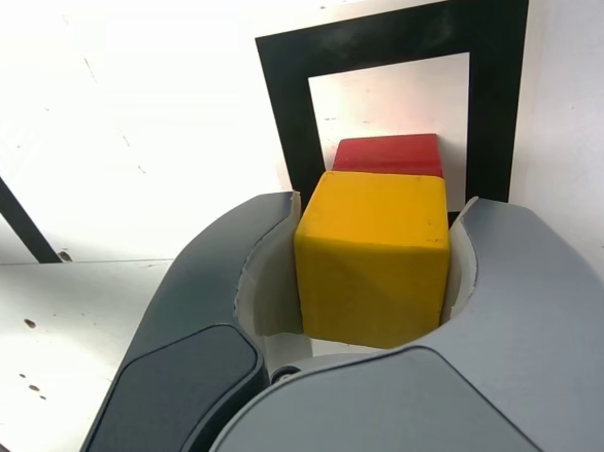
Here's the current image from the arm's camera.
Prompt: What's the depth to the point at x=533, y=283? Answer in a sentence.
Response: The depth is 72 mm.

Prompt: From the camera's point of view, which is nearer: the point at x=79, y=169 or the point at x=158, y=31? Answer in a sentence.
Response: The point at x=158, y=31 is the nearer one.

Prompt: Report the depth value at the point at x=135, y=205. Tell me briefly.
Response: Close to 222 mm.

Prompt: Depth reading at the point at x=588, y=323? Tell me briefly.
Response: Looks like 63 mm.

